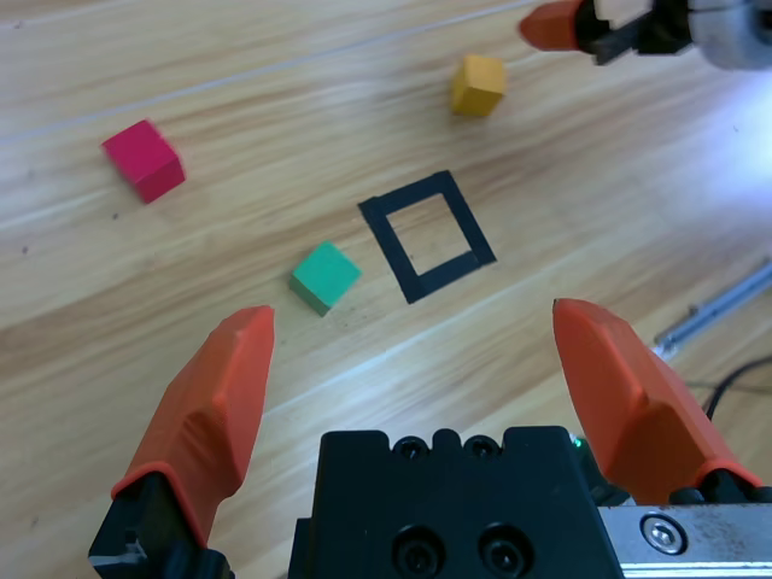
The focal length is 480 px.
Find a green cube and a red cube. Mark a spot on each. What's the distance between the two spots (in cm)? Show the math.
Green cube: pixel (326, 276), depth ≈ 36.7 cm
Red cube: pixel (140, 153), depth ≈ 35.3 cm
Gap in the image plane ≈ 16.6 cm
Depth gap = 36.7 − 35.3 = 1.4 cm
Total distance = √(gap in the image plane² + depth gap²) = √(16.6² + 1.4²) = 16.7 cm
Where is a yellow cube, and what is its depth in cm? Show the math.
Pixel: (480, 77)
Edges: (452, 84), (505, 87)
Span in the image = √((505 − 452)² + (87 − 84)²) = 53 px
Actual span ≈ 5.2 cm
Depth = focal length × actual span / span in the image = 480 × 5.2 / 53 = 47.1 cm
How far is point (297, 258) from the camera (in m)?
0.407
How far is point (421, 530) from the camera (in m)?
0.065
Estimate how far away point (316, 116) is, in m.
0.443
